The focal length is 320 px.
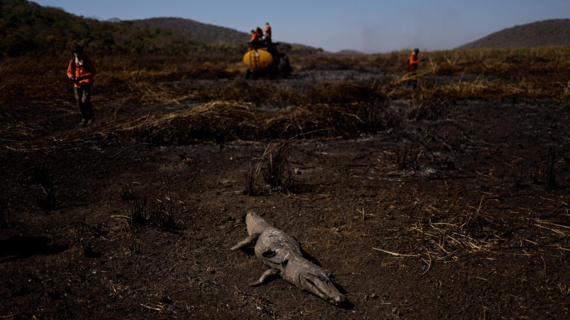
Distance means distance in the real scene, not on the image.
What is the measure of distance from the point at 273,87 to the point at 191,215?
8260mm

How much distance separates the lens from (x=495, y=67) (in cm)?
1616

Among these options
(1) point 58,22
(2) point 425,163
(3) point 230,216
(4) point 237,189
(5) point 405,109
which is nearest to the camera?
(3) point 230,216

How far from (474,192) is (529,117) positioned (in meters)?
5.11

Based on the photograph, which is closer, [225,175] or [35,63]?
[225,175]

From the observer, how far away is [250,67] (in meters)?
14.9

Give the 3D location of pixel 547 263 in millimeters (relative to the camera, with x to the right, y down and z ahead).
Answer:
(2384, 945, 2934)

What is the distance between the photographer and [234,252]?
10.9ft

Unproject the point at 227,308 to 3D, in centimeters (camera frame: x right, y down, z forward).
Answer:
(-45, 117, 254)

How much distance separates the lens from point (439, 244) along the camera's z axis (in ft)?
10.7

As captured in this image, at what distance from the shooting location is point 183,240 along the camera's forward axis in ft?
11.3

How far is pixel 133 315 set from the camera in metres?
2.44

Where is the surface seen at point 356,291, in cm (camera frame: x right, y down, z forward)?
(60, 111, 271)

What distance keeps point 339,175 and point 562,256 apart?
2.82 metres

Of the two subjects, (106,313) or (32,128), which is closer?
(106,313)

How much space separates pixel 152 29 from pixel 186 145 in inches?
3117

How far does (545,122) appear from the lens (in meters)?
7.49

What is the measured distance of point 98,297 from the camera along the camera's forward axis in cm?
259

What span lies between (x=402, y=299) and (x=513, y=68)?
1697 cm

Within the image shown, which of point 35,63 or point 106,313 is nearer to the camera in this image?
point 106,313

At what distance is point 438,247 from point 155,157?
188 inches

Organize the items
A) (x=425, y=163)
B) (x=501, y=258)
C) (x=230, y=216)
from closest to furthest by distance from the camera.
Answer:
(x=501, y=258) < (x=230, y=216) < (x=425, y=163)

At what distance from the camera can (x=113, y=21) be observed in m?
54.0
